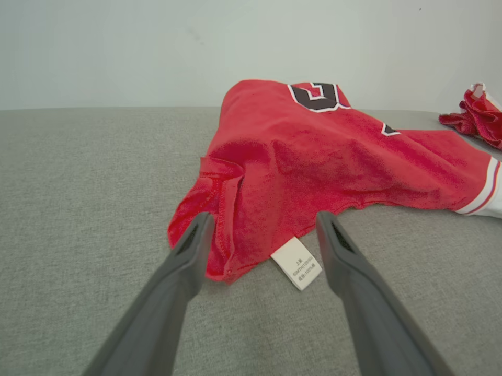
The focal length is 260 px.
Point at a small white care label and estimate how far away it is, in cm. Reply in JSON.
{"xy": [297, 263], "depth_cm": 17.6}
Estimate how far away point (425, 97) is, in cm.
79.8
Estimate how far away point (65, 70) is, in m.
0.466
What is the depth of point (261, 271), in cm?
17.2
